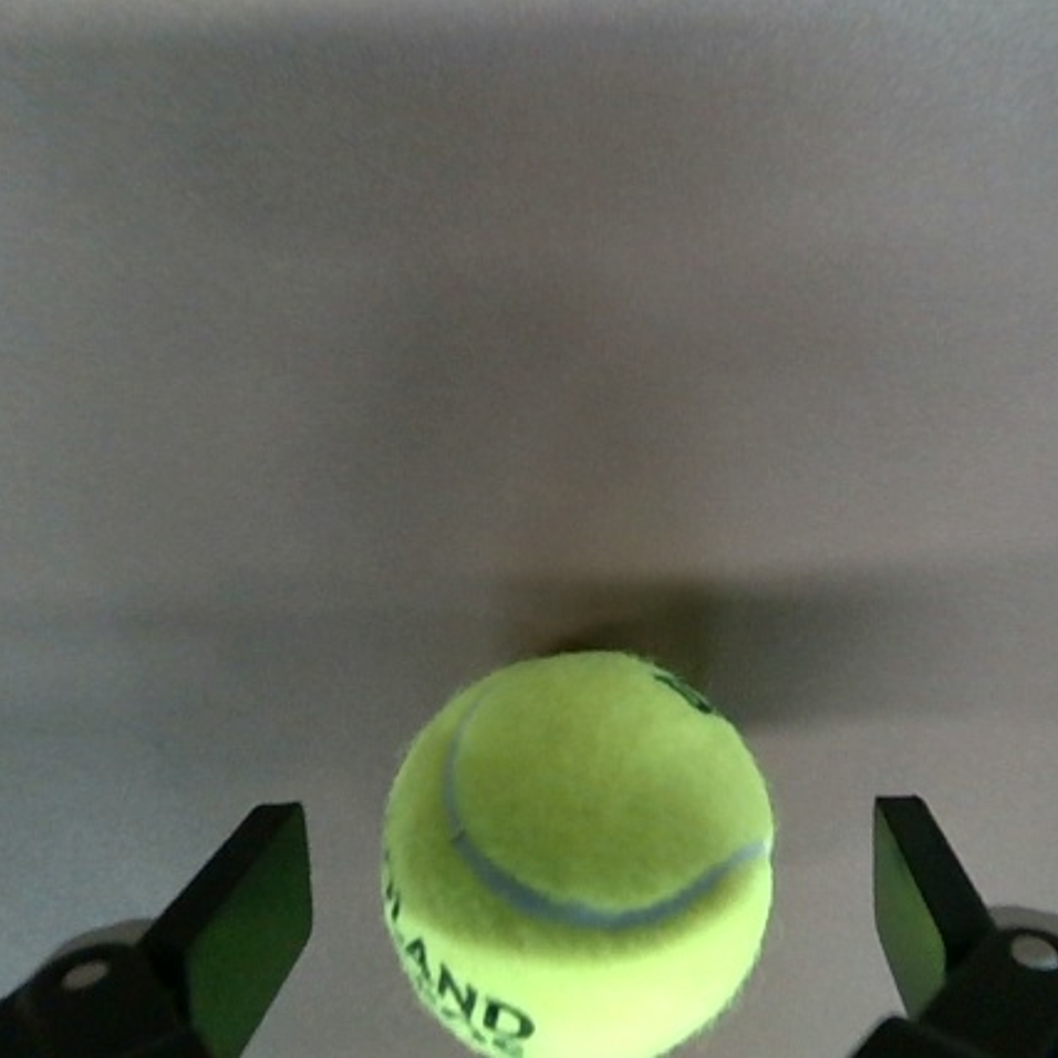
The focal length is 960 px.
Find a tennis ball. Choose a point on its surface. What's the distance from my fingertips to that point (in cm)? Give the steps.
Where the fingertips would meet: at (592, 816), depth ≈ 16.4 cm
Tennis ball: at (581, 823), depth ≈ 14.4 cm
Forward = object depth - fingertip depth = 14.4 - 16.4 = -2.0 cm
Right of the fingertips ≈ 0.0 cm
Down from the fingertips ≈ -0.6 cm
Straight-line distance = √(forward² + right² + down²) = √((-2.0)² + 0.0² + (-0.6)²) = 2.1 cm
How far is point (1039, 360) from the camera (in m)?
0.159
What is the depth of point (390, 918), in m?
0.150
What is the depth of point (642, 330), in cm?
15.8
